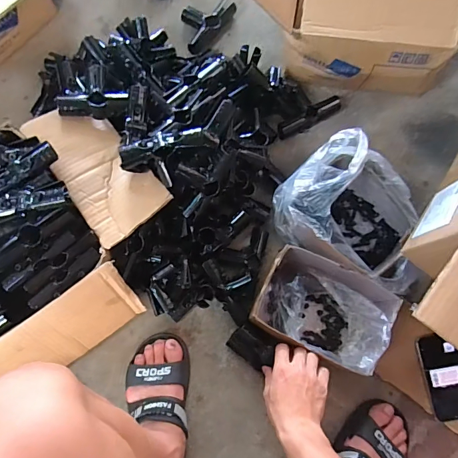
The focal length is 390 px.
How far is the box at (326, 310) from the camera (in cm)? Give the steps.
Opposite edges: (264, 282), (391, 337)
True size ~ 23.5 cm
Size in pixels = sqrt((391 - 264)**2 + (337 - 282)**2) = 138 px
Depth = focal length * true size / size in pixels = 390 * 23.5 / 138 = 66.4 cm
